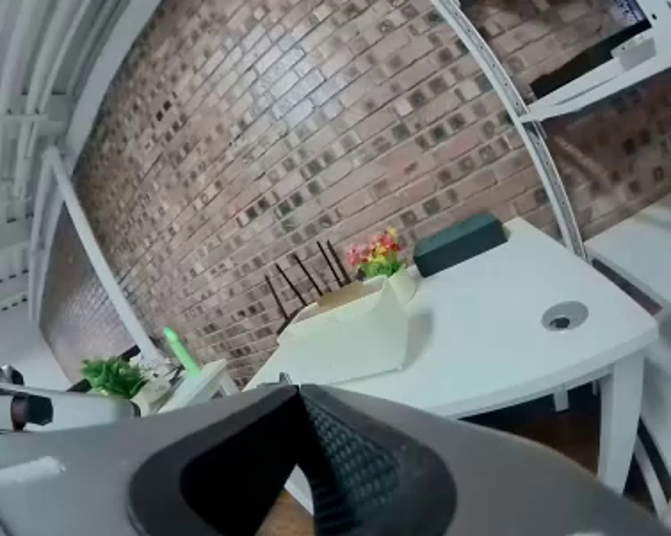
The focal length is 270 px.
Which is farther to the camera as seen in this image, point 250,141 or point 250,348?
point 250,348

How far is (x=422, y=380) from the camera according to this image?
37.9cm

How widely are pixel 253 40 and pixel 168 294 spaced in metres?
1.35

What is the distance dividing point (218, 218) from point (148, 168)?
518mm

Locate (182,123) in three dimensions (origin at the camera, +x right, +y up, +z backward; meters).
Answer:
(-0.648, 0.622, -0.954)

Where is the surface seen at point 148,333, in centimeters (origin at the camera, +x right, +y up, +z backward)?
(-132.4, -48.9, -163.7)

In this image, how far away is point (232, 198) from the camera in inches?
39.65

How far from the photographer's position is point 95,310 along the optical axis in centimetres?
190.0

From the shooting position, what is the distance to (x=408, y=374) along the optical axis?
409 mm

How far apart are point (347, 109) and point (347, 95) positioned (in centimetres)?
4.5

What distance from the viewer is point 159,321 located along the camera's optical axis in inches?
59.78

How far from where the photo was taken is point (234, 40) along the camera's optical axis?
76.0cm

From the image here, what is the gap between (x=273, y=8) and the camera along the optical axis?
2.230ft

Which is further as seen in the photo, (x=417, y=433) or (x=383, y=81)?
(x=383, y=81)

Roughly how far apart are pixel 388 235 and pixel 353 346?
0.984 ft

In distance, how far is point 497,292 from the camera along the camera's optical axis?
468 millimetres

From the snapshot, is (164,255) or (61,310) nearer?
(164,255)

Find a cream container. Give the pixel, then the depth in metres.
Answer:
(353, 326), 0.415 metres
